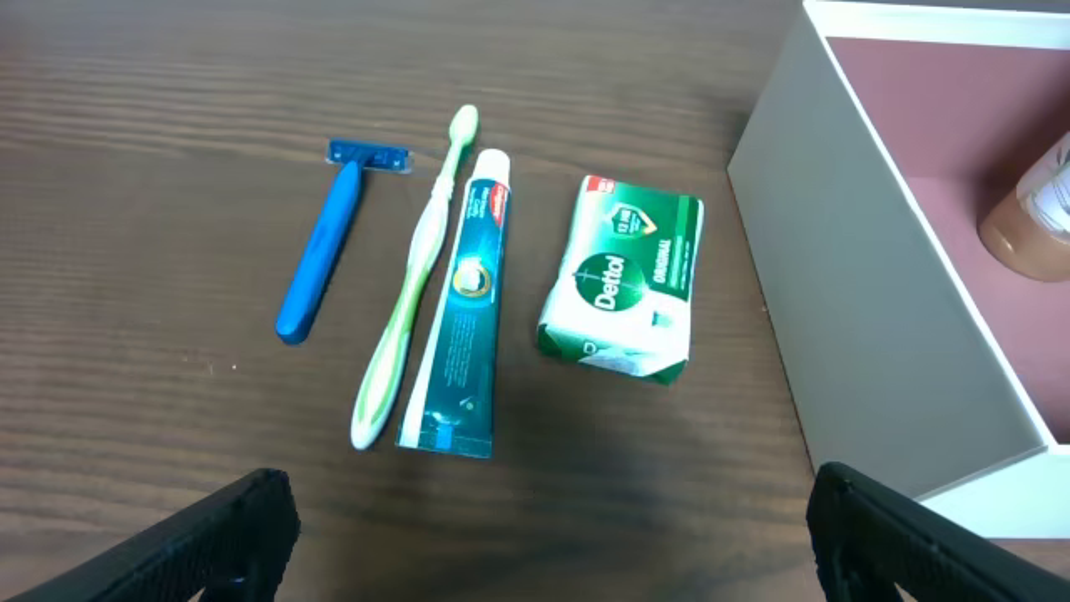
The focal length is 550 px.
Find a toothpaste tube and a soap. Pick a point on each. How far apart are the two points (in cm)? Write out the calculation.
Toothpaste tube: at (447, 425), depth ≈ 19.7 cm
Soap: at (614, 320), depth ≈ 20.3 cm
Offset in the image plane ≈ 7.2 cm
Depth offset = 20.3 − 19.7 = 0.6 cm
Straight-line distance = √(offset in the image plane² + depth offset²) = √(7.2² + 0.6²) = 7.2 cm
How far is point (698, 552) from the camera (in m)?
0.186
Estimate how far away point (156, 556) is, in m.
0.063
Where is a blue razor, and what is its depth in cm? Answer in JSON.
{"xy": [358, 156], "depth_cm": 27.4}
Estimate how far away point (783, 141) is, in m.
0.232
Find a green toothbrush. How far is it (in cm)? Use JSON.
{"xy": [377, 393], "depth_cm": 20.2}
